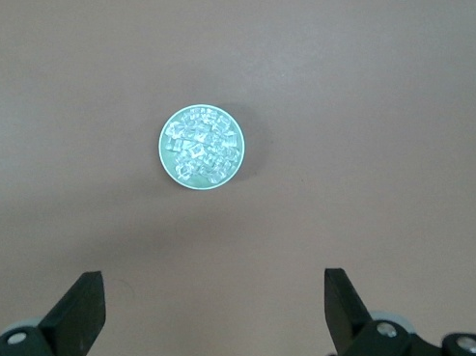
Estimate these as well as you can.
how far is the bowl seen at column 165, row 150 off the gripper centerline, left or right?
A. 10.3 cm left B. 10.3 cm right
A. 10.3 cm left
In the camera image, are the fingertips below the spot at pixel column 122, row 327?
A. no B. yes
A. no
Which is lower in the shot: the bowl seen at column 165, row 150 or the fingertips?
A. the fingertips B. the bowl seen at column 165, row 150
A. the fingertips
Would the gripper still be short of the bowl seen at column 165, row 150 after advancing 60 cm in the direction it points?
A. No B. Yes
A. No
